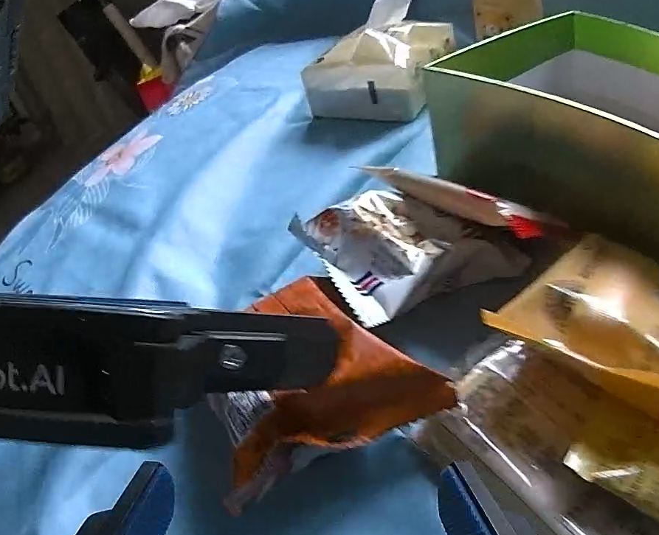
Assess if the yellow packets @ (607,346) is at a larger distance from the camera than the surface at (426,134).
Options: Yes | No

No

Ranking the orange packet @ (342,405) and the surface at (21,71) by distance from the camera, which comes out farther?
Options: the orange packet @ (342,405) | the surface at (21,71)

the surface at (21,71)

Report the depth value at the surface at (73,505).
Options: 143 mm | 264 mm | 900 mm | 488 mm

143 mm

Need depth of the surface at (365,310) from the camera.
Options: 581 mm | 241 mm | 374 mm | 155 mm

155 mm

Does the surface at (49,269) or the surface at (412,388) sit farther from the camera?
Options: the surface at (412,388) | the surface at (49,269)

the surface at (49,269)

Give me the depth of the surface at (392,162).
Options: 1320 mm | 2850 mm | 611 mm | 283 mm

283 mm

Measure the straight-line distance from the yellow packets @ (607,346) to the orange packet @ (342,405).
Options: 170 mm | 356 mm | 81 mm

81 mm

